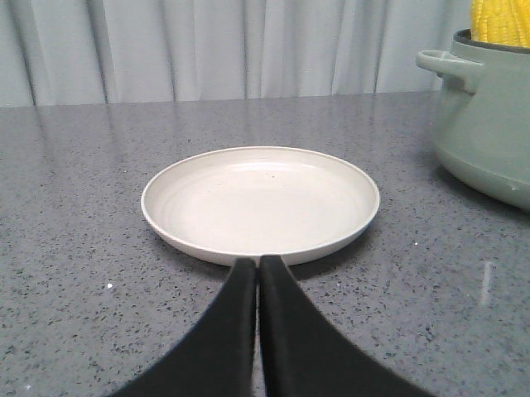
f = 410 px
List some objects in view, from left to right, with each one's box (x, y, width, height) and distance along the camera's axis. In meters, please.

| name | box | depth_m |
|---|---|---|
| white shallow bowl | [141, 146, 239, 119] | 0.362 |
| green pot | [416, 30, 114, 180] | 0.337 |
| yellow corn | [470, 0, 60, 47] | 0.369 |

